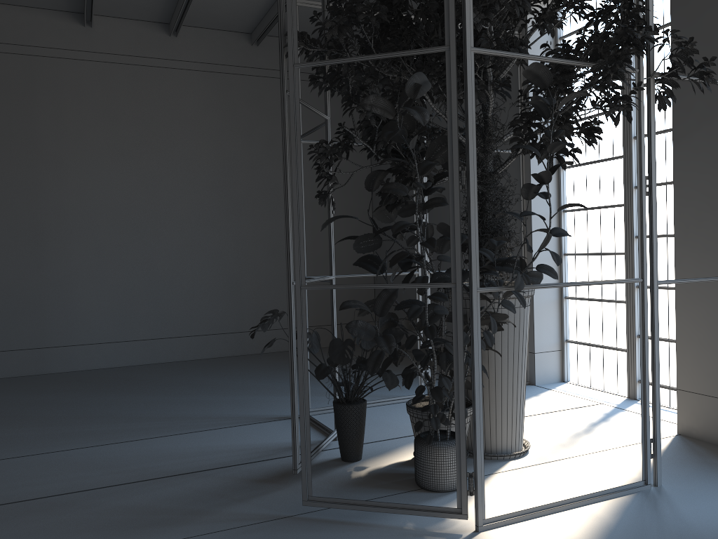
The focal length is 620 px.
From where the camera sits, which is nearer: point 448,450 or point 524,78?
point 448,450

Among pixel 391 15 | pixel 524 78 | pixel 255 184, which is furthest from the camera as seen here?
pixel 255 184

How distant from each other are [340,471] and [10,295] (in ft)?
17.5

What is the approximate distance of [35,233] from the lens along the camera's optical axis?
735 centimetres

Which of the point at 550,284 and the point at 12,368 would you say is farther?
the point at 12,368

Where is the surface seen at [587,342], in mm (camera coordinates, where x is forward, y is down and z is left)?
(5861, 691, -2151)

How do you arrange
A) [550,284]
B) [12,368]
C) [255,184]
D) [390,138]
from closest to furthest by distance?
1. [390,138]
2. [550,284]
3. [12,368]
4. [255,184]

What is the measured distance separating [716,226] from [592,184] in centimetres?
179

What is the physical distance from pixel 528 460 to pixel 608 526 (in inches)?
37.7

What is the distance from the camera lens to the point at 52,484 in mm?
3709

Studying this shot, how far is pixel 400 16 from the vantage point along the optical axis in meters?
3.81

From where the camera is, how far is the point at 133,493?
3.53 metres

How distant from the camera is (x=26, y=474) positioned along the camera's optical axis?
3.91m

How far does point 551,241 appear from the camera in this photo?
6.06 m

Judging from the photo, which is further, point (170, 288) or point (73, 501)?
point (170, 288)

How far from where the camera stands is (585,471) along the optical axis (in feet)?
12.0

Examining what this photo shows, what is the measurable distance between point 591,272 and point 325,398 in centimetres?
272

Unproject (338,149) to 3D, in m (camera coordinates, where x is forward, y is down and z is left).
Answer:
(3.76, -0.73, 0.12)

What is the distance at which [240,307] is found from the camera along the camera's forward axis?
8366 millimetres

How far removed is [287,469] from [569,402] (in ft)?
8.79

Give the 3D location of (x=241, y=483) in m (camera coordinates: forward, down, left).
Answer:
(3.63, 1.25, 0.69)

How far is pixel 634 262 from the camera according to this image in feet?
17.3

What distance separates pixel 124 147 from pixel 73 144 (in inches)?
22.5
